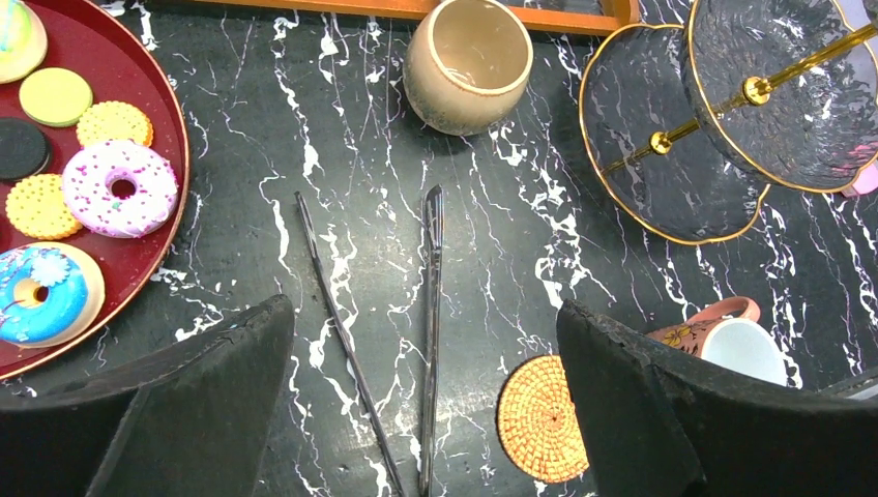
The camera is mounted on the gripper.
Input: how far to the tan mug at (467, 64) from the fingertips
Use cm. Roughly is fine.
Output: 31 centimetres
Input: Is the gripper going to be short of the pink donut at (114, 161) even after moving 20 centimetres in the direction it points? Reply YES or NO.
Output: NO
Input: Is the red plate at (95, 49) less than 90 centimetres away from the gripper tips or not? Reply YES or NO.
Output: YES
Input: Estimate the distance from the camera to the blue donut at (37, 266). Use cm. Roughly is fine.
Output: 28 centimetres
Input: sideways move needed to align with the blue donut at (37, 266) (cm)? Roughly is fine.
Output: left 25 centimetres
